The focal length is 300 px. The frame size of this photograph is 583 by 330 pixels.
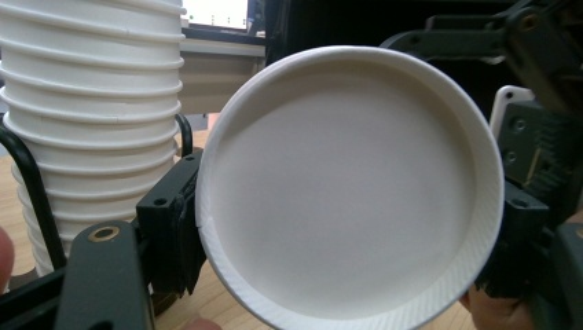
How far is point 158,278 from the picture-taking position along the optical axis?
7.5cm

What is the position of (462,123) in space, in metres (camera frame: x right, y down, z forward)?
(0.045, -0.011, 0.078)

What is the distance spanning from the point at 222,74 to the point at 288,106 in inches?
71.79

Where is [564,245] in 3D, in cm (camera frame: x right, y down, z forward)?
(5.7, 1.7, 6.2)

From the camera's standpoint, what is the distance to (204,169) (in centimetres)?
7.7

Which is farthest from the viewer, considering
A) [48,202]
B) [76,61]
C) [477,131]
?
[48,202]

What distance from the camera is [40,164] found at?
0.145 meters

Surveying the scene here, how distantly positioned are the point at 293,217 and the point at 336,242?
0.046 feet

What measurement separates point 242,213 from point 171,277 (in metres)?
0.024

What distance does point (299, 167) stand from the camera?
83 mm

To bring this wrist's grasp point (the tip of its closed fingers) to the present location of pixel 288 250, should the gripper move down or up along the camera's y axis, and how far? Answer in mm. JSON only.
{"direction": "down", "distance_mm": 18}

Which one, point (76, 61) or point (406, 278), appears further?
point (76, 61)

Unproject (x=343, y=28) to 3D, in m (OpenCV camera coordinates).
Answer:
(0.236, -0.604, 1.315)

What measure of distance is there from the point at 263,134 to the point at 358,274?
0.156 ft

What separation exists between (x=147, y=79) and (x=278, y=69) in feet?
0.350

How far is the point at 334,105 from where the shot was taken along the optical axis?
0.261 ft

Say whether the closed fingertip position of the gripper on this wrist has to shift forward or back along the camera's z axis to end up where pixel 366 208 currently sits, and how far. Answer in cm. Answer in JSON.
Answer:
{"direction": "back", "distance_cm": 2.9}

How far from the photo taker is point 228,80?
71.74 inches

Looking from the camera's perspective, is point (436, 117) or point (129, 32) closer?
point (436, 117)

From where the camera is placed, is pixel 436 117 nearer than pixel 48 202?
Yes

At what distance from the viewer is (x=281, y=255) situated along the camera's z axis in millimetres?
85

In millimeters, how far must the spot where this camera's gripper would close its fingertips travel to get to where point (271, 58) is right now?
1567

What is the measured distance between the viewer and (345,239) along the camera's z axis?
0.278 feet

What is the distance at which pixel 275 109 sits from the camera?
0.079 m

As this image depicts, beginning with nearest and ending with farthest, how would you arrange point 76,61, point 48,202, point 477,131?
1. point 477,131
2. point 76,61
3. point 48,202

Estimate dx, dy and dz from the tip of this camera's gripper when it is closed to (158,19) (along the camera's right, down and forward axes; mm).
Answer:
(-75, -78, 33)

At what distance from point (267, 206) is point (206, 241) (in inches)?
0.73
